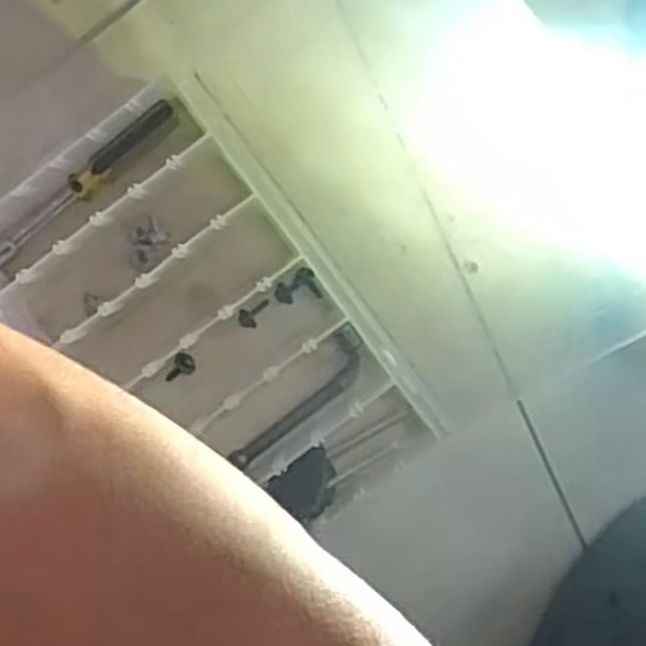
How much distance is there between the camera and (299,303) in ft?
1.79

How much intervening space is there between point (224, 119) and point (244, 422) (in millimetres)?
187

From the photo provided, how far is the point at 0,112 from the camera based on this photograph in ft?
1.80

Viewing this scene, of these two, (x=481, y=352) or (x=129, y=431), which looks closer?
(x=129, y=431)

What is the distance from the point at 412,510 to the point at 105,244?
25.1 cm

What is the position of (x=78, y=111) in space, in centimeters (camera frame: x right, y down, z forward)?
(-15.6, -13.5, 54.3)

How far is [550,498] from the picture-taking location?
546 mm

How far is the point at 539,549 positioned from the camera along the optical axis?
545mm

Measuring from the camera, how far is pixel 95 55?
53.9cm

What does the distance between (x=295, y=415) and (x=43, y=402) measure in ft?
1.07

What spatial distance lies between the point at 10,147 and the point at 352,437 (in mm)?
285

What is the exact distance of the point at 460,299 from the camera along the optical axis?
534 millimetres

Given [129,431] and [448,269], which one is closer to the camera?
[129,431]

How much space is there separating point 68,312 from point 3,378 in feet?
1.11

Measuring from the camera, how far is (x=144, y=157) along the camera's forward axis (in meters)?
0.54

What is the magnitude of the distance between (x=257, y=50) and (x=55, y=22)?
0.14 metres

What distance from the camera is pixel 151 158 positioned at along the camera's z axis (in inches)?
21.40

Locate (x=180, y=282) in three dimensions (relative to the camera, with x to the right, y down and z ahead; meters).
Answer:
(-0.091, -0.026, 0.550)

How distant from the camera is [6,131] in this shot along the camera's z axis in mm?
549

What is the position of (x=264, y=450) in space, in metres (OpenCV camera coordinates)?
(-0.036, 0.077, 0.543)
